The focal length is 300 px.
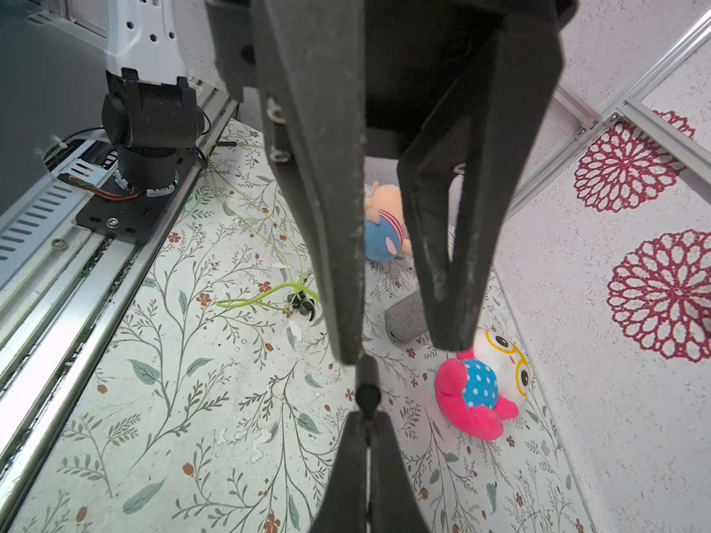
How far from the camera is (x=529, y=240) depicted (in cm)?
77.4

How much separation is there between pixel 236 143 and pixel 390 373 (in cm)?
47.7

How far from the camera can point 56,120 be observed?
1.371 feet

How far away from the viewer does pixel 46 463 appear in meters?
0.249

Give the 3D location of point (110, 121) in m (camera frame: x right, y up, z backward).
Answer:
(-0.259, 0.144, -0.326)

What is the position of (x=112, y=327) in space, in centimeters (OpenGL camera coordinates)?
(-25.2, -5.8, -32.3)

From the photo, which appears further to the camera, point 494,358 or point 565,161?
point 565,161

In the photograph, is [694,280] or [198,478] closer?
[198,478]

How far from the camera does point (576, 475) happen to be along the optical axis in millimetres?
541

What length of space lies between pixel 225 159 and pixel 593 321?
2.539 ft

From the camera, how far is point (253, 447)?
0.316 m

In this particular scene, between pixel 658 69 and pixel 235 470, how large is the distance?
970mm

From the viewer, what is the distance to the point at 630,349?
52.4 cm

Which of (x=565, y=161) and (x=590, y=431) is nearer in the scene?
(x=590, y=431)

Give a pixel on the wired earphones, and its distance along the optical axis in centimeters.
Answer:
(301,301), 43.5 centimeters

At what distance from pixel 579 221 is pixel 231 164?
757mm

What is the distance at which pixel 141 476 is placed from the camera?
268 millimetres

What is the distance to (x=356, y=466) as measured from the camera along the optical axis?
72 mm
